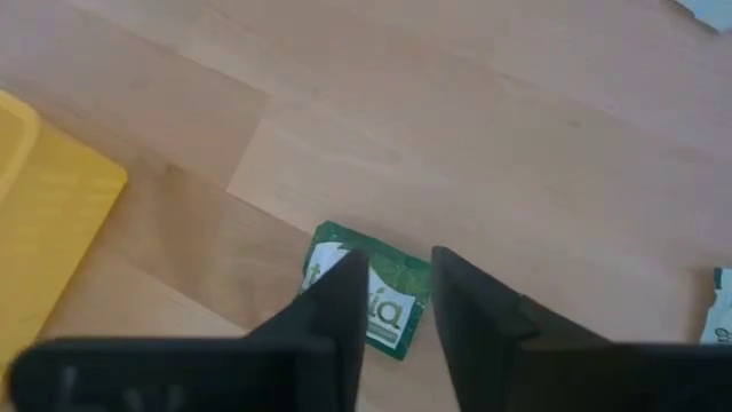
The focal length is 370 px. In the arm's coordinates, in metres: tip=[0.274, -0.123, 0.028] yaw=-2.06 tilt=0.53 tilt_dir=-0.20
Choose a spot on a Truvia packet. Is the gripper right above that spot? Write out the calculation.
Truvia packet: pixel (397, 270)
Going straight down, the gripper lands at: (407, 266)
Gap right in the image ≈ -0.004 m
Gap up in the image ≈ -0.002 m
Image right, in the arm's axes = (cos(yaw), sin(yaw)) = (cos(-2.06), sin(-2.06)) = (-0.470, -0.883)
Image up, in the arm's axes = (-sin(yaw), cos(yaw)) = (0.883, -0.470)
Move = gap right · image right + gap up · image up = -0.004 · (-0.470, -0.883) + (-0.002) · (0.883, -0.470) = (0.000, 0.004) m
Goal = tip + move = (0.274, -0.123) + (0.000, 0.004) = (0.274, -0.119) m
Length of the move = √(0.000² + 0.004²) = 0.004 m
Lined up (within 0.02 m)? 0.004 < 0.02, so yes
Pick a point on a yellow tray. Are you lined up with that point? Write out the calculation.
Yellow tray: pixel (62, 183)
Going straight down, the gripper lands at: (407, 266)
Gap right in the image ≈ -0.119 m
Gap up in the image ≈ 0.028 m
Image right, in the arm's axes = (cos(yaw), sin(yaw)) = (cos(-2.06), sin(-2.06)) = (-0.470, -0.883)
Image up, in the arm's axes = (-sin(yaw), cos(yaw)) = (0.883, -0.470)
Move = gap right · image right + gap up · image up = -0.119 · (-0.470, -0.883) + 0.028 · (0.883, -0.470) = (0.081, 0.092) m
Goal = tip + move = (0.274, -0.123) + (0.081, 0.092) = (0.355, -0.031) m
Length of the move = √(0.081² + 0.092²) = 0.123 m
Lined up (within 0.02 m)? 0.123 ≥ 0.02, so no
